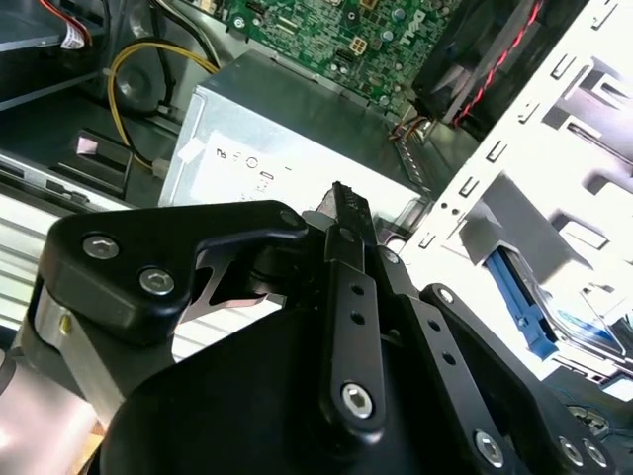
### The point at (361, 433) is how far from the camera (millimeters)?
Somewhere near 61mm.

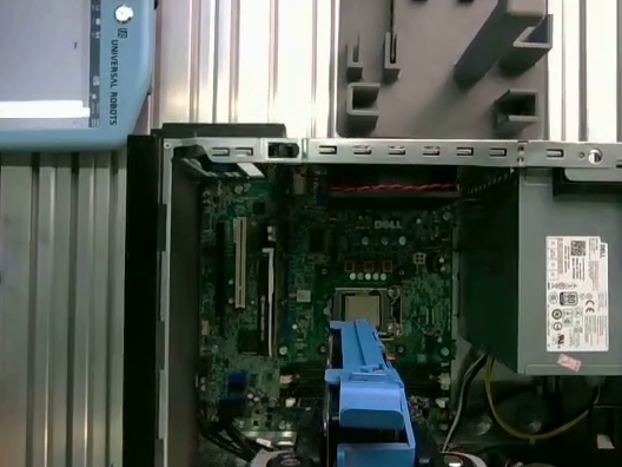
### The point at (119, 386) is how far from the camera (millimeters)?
Somewhere near 472mm.

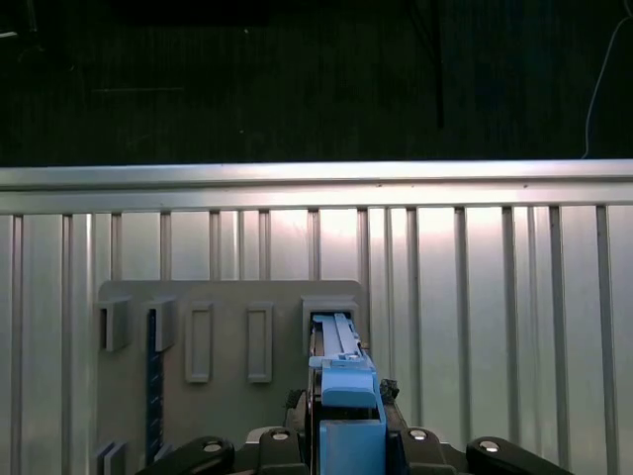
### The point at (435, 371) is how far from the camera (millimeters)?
Somewhere near 315mm.

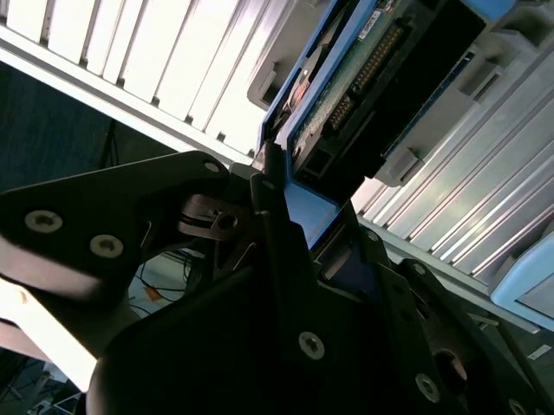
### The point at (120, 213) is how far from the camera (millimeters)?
Somewhere near 80mm.

